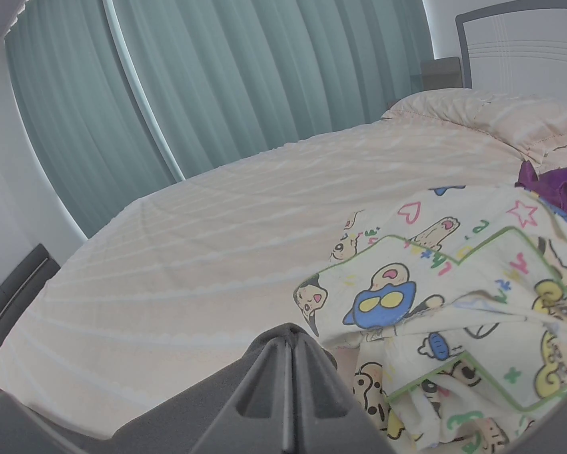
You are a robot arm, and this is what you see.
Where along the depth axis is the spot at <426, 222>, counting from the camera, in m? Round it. 0.15 m
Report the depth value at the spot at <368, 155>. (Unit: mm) 493 mm
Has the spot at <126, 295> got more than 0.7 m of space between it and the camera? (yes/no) no
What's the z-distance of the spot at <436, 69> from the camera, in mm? 835 mm
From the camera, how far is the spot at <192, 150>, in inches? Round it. 50 in
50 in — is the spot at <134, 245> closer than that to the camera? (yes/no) yes
